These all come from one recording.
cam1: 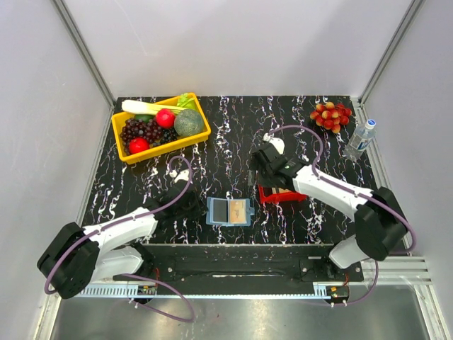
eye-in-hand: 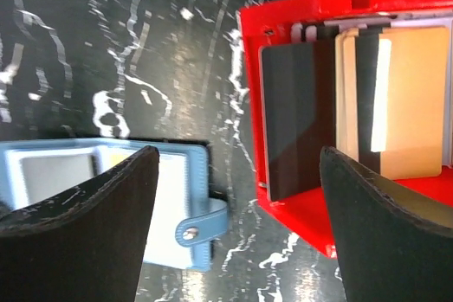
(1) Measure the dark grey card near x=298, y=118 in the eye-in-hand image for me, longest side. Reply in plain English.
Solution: Probably 84 millimeters.
